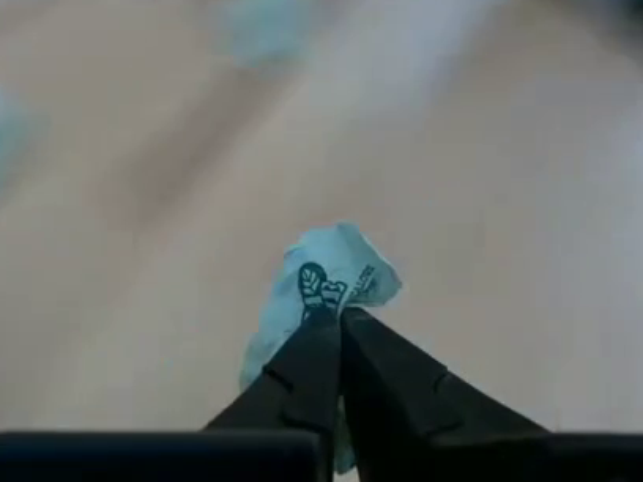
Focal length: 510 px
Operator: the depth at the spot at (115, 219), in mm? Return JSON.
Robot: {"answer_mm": 160}
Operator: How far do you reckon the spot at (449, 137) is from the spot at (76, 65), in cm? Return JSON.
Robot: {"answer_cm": 18.8}
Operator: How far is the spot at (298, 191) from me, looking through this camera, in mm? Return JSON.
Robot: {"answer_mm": 205}
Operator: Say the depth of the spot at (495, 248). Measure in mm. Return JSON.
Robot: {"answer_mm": 246}
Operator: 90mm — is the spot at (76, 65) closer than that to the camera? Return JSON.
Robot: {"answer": false}
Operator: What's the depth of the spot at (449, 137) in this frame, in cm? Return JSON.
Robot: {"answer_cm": 28.0}
